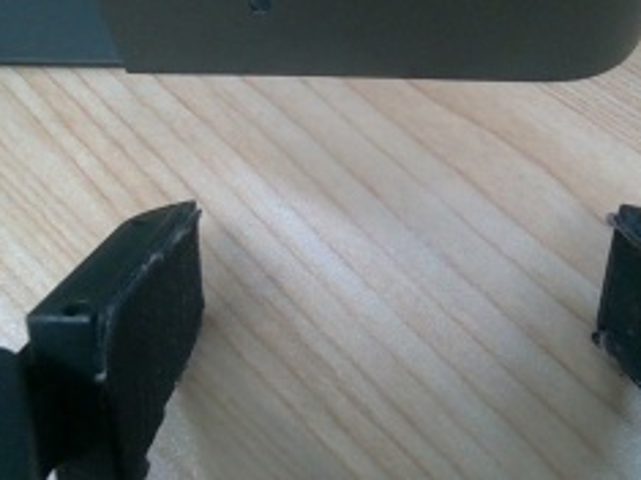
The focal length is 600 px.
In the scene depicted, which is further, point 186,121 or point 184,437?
point 186,121

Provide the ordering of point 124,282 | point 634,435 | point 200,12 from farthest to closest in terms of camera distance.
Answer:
point 200,12 → point 634,435 → point 124,282

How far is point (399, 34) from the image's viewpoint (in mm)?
118

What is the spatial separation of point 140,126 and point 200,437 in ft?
0.215

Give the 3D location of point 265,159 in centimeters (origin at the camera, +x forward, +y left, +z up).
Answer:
(12.1, 1.1, 1.7)

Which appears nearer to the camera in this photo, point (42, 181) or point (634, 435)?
point (634, 435)

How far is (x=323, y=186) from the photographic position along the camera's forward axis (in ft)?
0.386

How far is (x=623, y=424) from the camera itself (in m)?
0.096

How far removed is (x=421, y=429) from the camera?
0.317ft

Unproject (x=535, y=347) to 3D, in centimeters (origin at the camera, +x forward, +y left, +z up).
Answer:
(10.2, -3.7, -1.9)

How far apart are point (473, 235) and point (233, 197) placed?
4.7 centimetres

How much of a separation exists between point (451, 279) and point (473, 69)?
0.048 meters

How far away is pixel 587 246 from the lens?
110 millimetres

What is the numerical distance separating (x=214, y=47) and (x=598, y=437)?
0.103m

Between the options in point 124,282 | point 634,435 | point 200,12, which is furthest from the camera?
point 200,12

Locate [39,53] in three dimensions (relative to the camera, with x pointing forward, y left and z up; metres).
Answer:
(0.134, 0.063, 0.042)

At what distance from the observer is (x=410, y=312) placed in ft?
0.346

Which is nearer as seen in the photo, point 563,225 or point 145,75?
point 563,225

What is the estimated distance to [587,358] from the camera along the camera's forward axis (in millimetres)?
101

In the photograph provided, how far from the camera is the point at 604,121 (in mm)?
123

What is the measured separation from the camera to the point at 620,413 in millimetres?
96

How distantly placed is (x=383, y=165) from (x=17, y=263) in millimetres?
72

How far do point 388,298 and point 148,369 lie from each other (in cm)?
4.9
